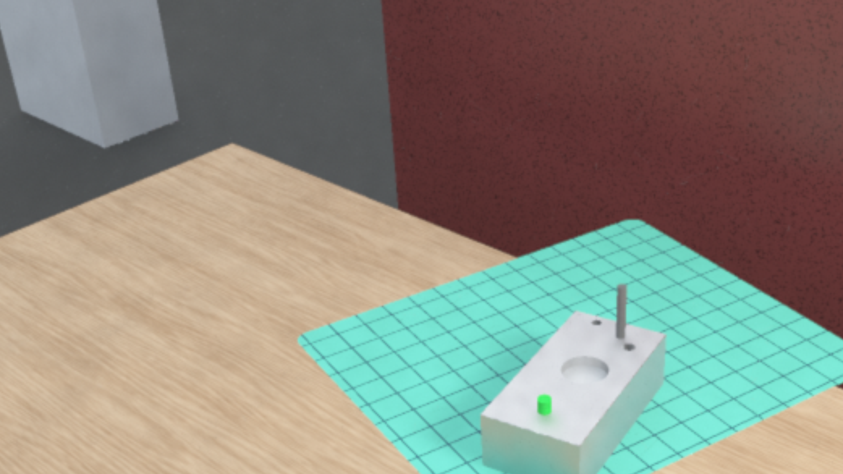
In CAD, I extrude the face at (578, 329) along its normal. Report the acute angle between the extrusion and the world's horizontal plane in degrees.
90°
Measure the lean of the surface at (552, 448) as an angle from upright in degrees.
0°
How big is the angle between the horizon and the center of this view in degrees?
28°
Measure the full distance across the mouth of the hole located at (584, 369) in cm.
4.3 cm
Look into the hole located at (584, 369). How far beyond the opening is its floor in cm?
0.9 cm
